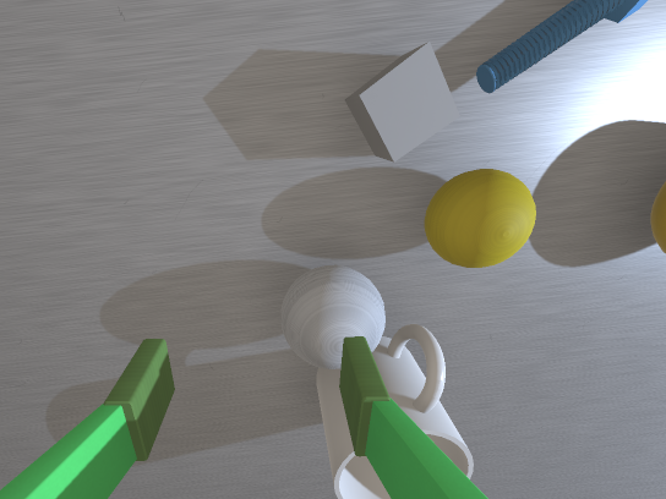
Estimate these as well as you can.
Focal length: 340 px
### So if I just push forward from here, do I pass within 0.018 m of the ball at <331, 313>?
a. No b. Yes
a.

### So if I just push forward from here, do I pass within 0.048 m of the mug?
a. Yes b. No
b.

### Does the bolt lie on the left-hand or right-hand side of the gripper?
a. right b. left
a.

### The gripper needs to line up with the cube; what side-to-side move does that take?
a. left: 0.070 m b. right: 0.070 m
b.

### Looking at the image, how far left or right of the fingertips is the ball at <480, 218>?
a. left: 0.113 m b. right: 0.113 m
b.

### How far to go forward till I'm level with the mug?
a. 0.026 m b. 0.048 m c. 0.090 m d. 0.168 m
b.

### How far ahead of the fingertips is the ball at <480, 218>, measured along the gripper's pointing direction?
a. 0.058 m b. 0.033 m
a.

